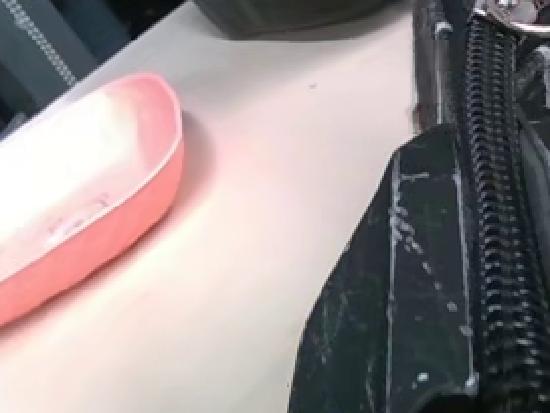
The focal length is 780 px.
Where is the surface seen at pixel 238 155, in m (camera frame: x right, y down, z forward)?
(-0.017, -0.026, 0.400)

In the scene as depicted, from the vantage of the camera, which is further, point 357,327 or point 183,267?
point 183,267

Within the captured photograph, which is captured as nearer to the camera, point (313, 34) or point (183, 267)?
point (183, 267)

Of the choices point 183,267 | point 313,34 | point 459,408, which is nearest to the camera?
point 459,408

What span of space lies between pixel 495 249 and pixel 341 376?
0.057 ft

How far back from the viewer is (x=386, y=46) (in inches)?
15.69

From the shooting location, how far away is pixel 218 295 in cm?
31.4

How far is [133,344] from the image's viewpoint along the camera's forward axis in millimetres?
323

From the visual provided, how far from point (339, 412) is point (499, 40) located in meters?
0.054

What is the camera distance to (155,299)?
340mm

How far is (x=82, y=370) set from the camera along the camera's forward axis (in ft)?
1.083

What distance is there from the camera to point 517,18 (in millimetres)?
96

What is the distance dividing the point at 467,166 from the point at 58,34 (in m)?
0.897

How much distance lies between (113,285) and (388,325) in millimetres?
317

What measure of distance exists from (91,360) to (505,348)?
0.940 feet

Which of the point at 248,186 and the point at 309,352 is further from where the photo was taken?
the point at 248,186

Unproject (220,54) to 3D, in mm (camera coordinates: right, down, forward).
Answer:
(-36, -104, 537)

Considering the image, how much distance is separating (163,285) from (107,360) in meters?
0.037

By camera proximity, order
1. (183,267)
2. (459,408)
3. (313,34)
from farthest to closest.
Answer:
(313,34), (183,267), (459,408)

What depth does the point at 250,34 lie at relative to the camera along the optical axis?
0.524m

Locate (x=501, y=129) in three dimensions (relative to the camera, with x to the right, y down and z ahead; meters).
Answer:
(0.024, -0.008, 0.079)

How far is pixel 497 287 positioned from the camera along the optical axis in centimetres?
6.5

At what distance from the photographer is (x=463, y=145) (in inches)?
3.08
